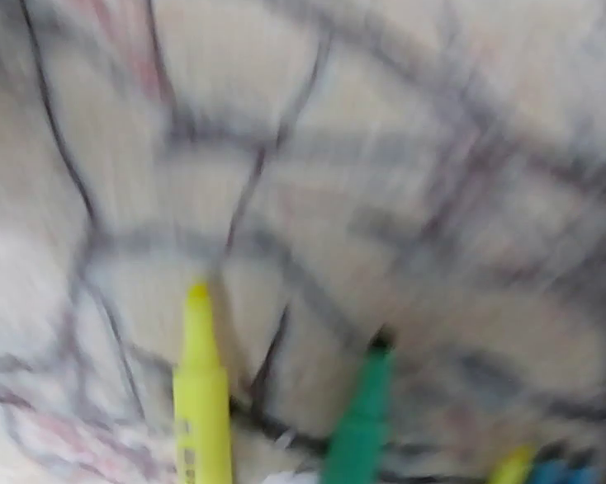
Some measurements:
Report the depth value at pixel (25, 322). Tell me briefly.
Looks like 15.7 cm.
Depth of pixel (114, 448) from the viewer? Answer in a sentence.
Its depth is about 15.2 cm.
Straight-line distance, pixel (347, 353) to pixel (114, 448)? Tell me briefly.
Estimated: 7.5 cm.
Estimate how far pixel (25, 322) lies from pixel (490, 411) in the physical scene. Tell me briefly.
Straight line: 15.0 cm.
